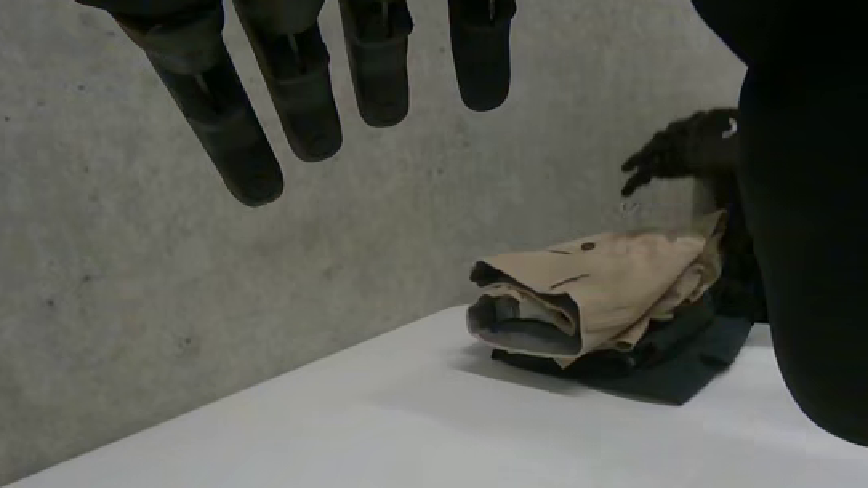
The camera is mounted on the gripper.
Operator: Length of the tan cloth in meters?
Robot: 0.272 m
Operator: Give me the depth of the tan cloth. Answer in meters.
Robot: 0.608 m
